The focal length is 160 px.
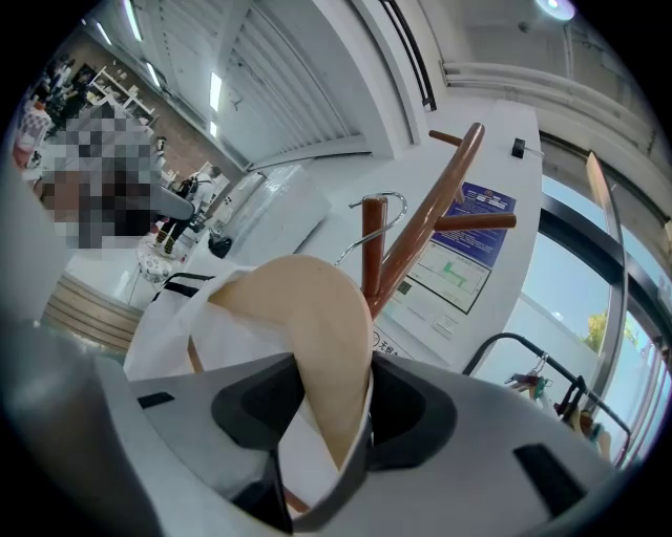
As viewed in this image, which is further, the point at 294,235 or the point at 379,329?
the point at 294,235

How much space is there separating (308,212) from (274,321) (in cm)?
95.6

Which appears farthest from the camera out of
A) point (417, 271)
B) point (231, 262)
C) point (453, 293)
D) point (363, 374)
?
point (231, 262)

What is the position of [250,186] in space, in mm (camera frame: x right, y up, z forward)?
(-682, 683, 1074)

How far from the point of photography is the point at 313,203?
3.122 ft

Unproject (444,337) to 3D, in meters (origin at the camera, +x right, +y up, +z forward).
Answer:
(0.382, -0.230, 0.474)

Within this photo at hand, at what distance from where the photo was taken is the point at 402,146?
1.057 meters

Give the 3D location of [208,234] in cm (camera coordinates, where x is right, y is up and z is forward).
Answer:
(-81.7, 24.2, 83.5)

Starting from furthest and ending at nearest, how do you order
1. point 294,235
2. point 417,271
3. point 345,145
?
1. point 345,145
2. point 294,235
3. point 417,271

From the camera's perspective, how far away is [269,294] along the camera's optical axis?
0.108 m

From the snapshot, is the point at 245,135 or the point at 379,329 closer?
the point at 379,329

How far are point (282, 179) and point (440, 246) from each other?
0.888 m

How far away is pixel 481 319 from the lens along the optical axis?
0.435 metres

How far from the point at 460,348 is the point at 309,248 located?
0.961m

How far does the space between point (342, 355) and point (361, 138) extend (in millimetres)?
1811

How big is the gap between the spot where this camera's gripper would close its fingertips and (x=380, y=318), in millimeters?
595

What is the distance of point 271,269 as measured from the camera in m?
0.111

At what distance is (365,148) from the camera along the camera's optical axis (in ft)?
4.050

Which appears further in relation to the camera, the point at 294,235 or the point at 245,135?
the point at 245,135

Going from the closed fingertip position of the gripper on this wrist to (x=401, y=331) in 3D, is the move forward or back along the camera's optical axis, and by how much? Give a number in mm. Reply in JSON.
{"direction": "forward", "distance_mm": 474}

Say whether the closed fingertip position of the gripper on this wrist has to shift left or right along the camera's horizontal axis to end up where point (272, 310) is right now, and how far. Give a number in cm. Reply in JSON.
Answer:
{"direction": "left", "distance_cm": 3.8}

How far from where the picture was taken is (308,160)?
1936 mm

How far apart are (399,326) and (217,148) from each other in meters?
5.770

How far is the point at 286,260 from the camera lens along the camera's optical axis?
10.9cm

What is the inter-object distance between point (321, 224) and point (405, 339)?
0.882 metres

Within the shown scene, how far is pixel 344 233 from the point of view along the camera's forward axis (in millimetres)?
948

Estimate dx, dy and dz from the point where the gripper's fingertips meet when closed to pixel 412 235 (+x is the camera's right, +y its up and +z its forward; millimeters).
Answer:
(89, 93, 53)
